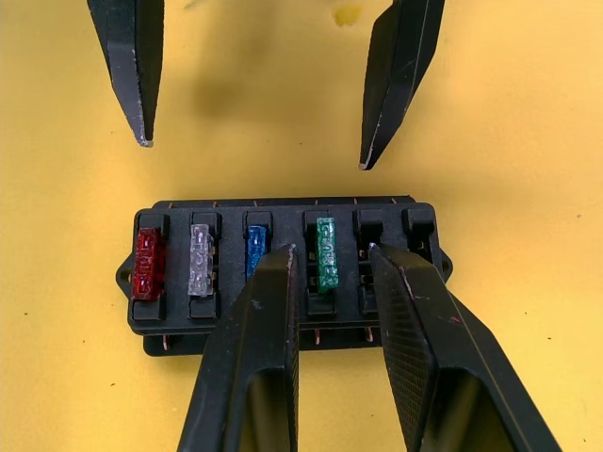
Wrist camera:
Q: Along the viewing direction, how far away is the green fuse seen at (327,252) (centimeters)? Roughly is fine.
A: 10 centimeters from the camera.
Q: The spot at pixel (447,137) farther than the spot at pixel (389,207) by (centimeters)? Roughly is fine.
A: The spot at pixel (447,137) sits 3 centimeters further back.
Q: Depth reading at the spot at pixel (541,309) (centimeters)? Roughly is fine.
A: It's 13 centimeters away.
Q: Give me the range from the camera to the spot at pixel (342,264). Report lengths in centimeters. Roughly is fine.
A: Close to 11 centimeters.
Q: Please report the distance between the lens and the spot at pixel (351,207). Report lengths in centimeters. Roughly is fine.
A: 11 centimeters, roughly.
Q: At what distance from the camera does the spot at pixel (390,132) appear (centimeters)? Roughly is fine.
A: Estimated at 12 centimeters.
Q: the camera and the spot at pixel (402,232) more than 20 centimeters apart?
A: nope
